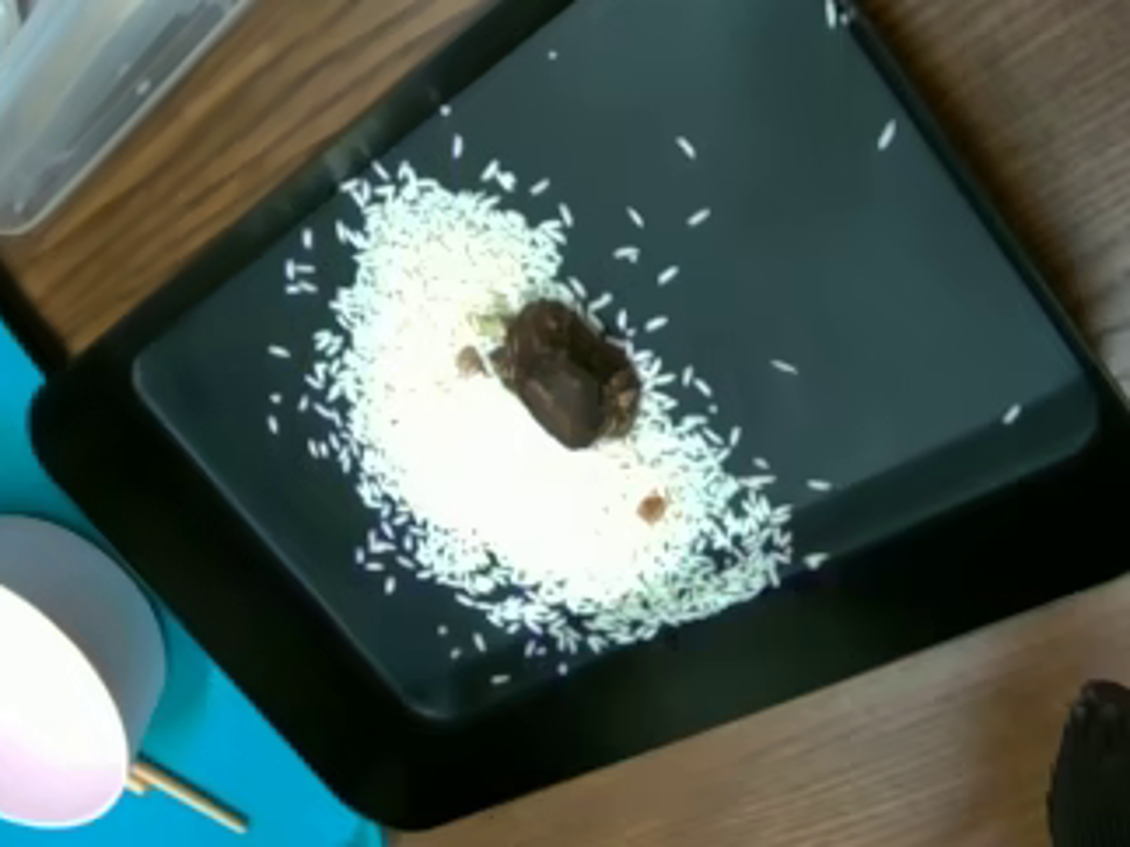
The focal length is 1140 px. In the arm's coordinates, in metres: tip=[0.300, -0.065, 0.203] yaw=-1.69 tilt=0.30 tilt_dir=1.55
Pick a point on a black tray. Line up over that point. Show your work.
Black tray: pixel (680, 33)
Going straight down, the gripper lands at: (762, 105)
Offset right in the picture ≈ -0.021 m
Offset up in the picture ≈ 0.016 m
Picture right, in the arm's axes = (cos(yaw), sin(yaw)) = (cos(-1.69), sin(-1.69)) = (-0.119, -0.993)
Picture up, in the arm's axes = (-sin(yaw), cos(yaw)) = (0.993, -0.119)
Move = offset right · picture right + offset up · picture up = -0.021 · (-0.119, -0.993) + 0.016 · (0.993, -0.119) = (0.018, 0.019) m
Goal = tip + move = (0.300, -0.065) + (0.018, 0.019) = (0.318, -0.046) m
Distance to move = √(0.018² + 0.019²) = 0.026 m
Lined up before the move (within 0.02 m)? 0.026 ≥ 0.02, so no
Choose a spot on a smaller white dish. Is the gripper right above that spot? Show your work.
Smaller white dish: pixel (5, 610)
Going straight down, the gripper lands at: (762, 105)
Offset right in the picture ≈ -0.224 m
Offset up in the picture ≈ -0.176 m
Picture right, in the arm's axes = (cos(yaw), sin(yaw)) = (cos(-1.69), sin(-1.69)) = (-0.119, -0.993)
Picture up, in the arm's axes = (-sin(yaw), cos(yaw)) = (0.993, -0.119)
Move = offset right · picture right + offset up · picture up = -0.224 · (-0.119, -0.993) + (-0.176) · (0.993, -0.119) = (-0.148, 0.243) m
Goal = tip + move = (0.300, -0.065) + (-0.148, 0.243) = (0.152, 0.178) m
Distance to move = √((-0.148)² + 0.243²) = 0.285 m
Lined up (within 0.02 m)? 0.285 ≥ 0.02, so no
